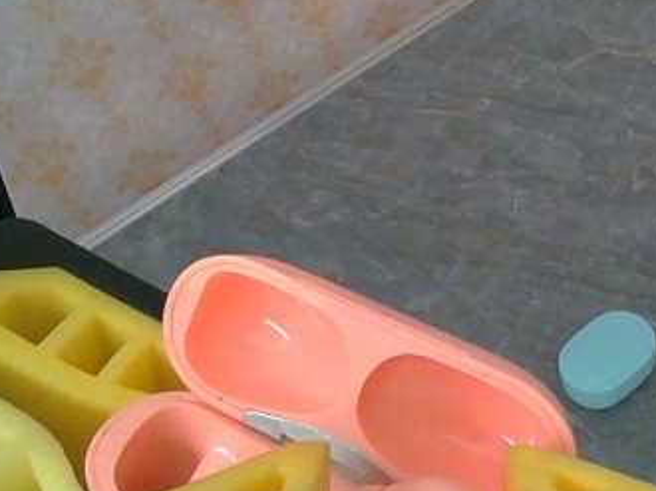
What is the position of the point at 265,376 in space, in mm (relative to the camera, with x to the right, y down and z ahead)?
(-8, 18, 113)

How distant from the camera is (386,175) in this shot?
0.603 metres

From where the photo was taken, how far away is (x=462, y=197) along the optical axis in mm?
563

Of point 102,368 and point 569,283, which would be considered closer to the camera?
point 102,368

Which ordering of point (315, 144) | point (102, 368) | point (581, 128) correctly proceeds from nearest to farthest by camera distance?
point (102, 368)
point (581, 128)
point (315, 144)

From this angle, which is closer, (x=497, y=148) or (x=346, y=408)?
(x=346, y=408)

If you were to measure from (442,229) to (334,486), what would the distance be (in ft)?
1.502

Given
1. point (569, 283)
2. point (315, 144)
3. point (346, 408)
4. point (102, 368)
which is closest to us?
point (346, 408)

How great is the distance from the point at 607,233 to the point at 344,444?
43.9 centimetres

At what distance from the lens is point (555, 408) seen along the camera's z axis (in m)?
0.094

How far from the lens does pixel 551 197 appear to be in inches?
21.14

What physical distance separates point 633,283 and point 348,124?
0.932 feet

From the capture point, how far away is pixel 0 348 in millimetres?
126

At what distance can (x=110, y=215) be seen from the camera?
74.7 cm

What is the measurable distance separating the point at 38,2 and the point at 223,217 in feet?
0.709

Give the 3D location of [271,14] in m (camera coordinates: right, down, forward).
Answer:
(-0.052, -0.216, 0.724)

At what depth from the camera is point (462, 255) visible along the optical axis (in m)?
0.529

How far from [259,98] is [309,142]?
13.4 cm

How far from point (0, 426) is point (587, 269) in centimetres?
43.1

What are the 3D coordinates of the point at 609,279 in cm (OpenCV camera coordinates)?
(17.9, 2.2, 47.9)

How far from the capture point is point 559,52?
0.639m

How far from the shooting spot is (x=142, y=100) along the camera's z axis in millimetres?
702

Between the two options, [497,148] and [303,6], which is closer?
[497,148]
